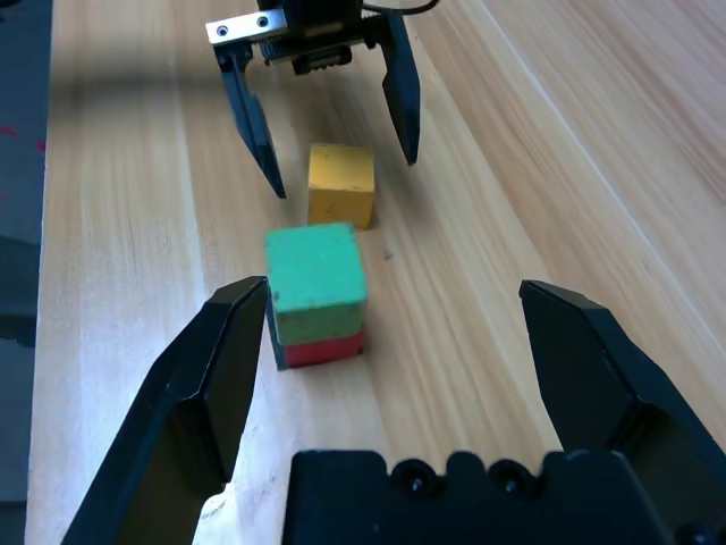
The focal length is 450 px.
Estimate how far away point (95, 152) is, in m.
0.302
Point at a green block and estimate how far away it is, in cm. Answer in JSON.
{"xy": [319, 284], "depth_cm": 19.8}
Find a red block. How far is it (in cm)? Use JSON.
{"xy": [336, 349], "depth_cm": 23.5}
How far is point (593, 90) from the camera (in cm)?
38.8
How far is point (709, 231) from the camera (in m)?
0.316
